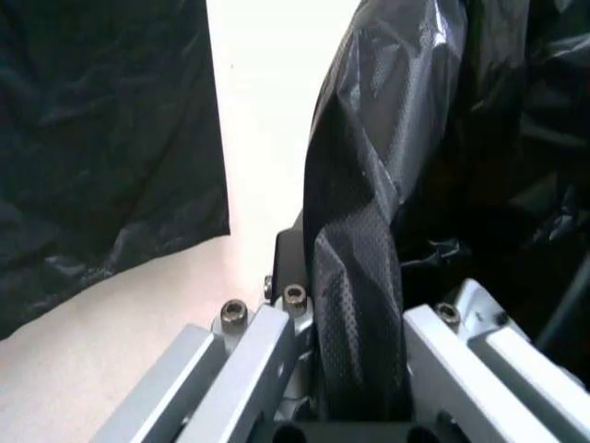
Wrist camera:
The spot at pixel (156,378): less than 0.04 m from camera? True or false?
False
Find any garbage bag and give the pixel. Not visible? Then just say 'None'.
(369,222)
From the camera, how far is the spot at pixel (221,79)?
The depth is 0.388 m.
